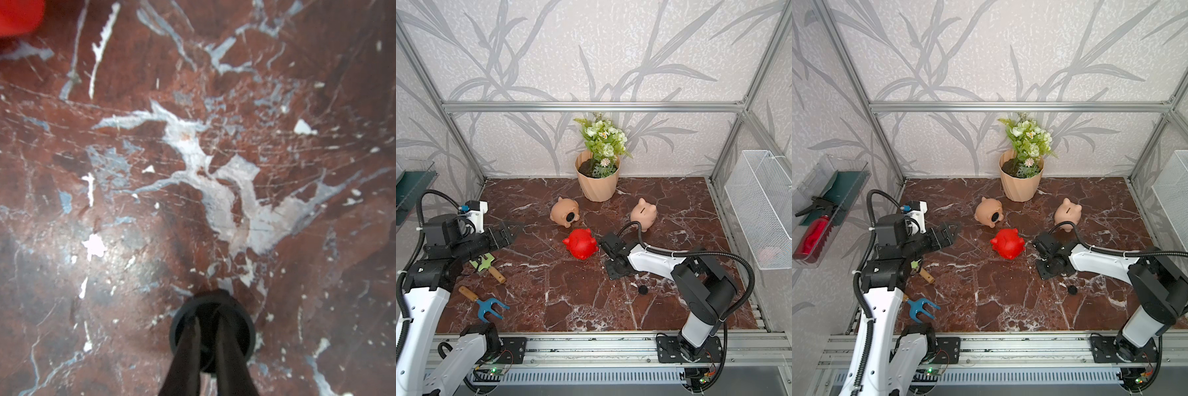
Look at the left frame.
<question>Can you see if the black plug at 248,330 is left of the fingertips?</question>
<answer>No.</answer>
